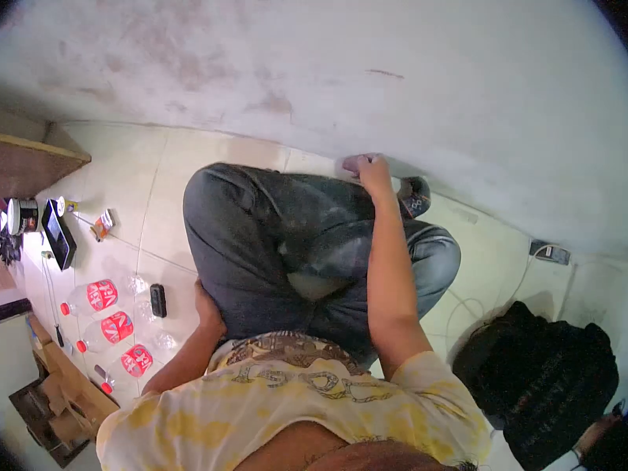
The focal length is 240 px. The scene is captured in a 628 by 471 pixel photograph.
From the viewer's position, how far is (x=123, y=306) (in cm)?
61.9

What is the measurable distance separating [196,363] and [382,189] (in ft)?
1.60

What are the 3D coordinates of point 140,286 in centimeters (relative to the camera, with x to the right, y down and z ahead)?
(-56.3, 17.0, 62.4)

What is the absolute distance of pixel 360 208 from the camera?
0.52 metres

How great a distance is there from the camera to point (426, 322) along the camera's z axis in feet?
2.08

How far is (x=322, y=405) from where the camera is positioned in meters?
0.20

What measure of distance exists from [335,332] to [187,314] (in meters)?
0.46

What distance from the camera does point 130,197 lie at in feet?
2.02

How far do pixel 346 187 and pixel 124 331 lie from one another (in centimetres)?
70.5

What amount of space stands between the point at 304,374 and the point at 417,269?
0.29 m

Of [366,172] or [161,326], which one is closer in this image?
[366,172]

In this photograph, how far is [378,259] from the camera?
39.9 centimetres

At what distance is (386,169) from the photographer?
1.474 ft

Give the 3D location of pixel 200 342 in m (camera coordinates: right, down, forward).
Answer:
(-0.219, 0.210, 0.398)

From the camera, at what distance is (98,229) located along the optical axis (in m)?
0.62

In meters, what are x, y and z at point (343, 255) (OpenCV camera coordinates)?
(0.060, 0.041, 0.488)

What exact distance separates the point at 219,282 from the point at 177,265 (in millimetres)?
308

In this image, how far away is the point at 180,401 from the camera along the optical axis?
6.86 inches

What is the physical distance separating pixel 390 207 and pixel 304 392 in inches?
12.86
